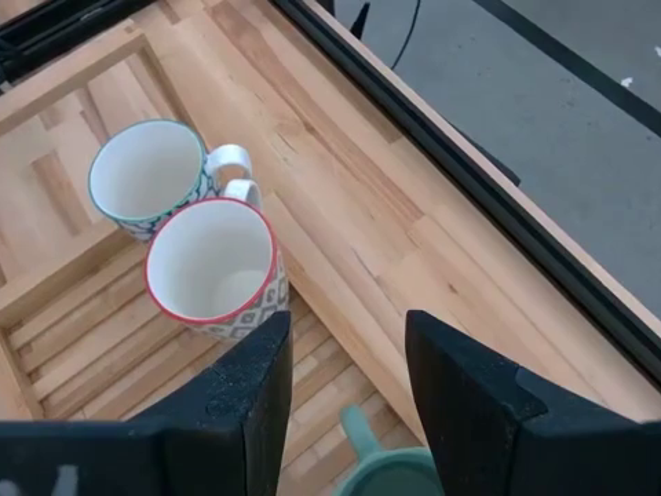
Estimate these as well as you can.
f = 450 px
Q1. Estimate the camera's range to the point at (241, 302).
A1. 28.4 centimeters.

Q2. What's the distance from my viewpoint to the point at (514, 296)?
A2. 35.7 centimeters.

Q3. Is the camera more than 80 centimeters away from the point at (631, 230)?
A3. Yes.

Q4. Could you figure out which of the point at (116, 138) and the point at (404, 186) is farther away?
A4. The point at (404, 186).

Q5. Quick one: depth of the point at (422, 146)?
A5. 41.9 centimeters.

